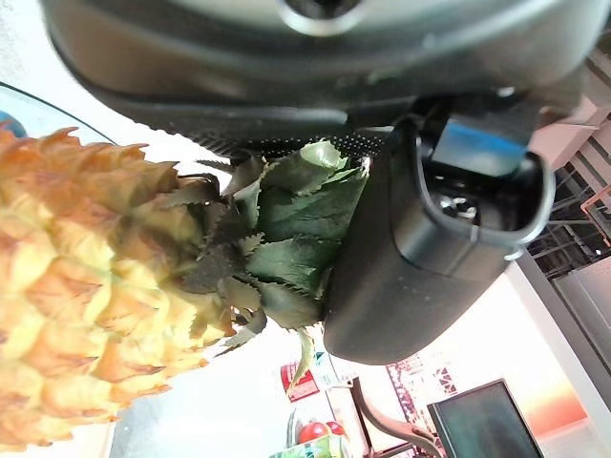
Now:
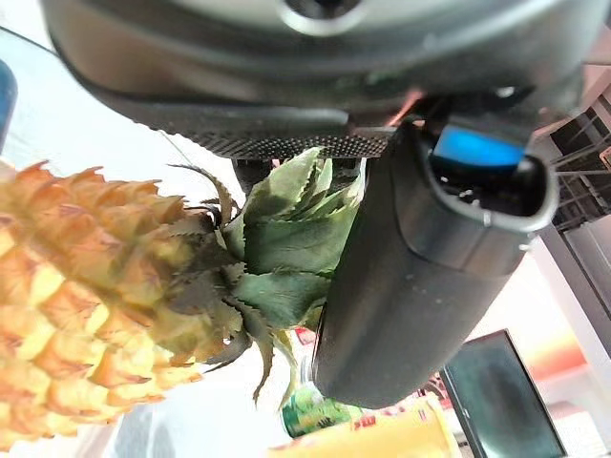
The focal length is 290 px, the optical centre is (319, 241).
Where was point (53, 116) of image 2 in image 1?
hidden
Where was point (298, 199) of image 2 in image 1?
moved
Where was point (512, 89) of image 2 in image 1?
on the gripper
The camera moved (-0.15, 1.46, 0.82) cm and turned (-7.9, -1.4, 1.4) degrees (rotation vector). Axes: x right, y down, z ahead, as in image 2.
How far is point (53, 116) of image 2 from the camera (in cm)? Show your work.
Match in image 1: hidden, so can't triangulate
Depth ≈ 25.3 cm
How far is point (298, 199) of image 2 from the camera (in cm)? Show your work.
Match in image 1: it moved, so can't triangulate
Depth ≈ 8.3 cm
